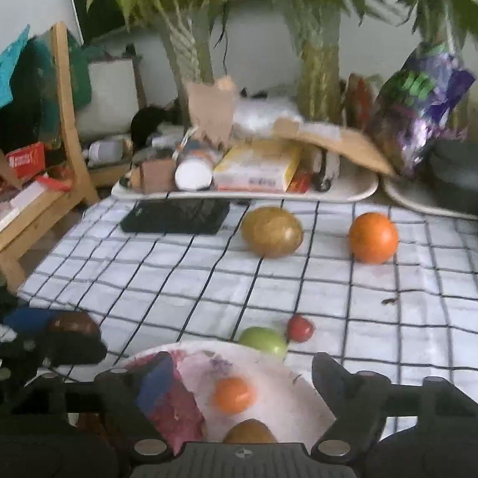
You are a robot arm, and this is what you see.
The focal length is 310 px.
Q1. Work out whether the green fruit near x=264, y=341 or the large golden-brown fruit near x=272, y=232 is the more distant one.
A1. The large golden-brown fruit, by depth.

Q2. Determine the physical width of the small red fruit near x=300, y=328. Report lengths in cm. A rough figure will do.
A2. Something like 2 cm.

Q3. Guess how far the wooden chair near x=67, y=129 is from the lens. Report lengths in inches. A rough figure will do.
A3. About 28 in.

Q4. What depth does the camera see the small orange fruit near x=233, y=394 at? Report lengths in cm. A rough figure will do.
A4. 20 cm, roughly.

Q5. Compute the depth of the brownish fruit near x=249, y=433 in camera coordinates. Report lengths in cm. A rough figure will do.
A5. That's 17 cm.

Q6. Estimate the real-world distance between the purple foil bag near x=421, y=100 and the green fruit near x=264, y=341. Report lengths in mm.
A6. It comes to 372 mm.

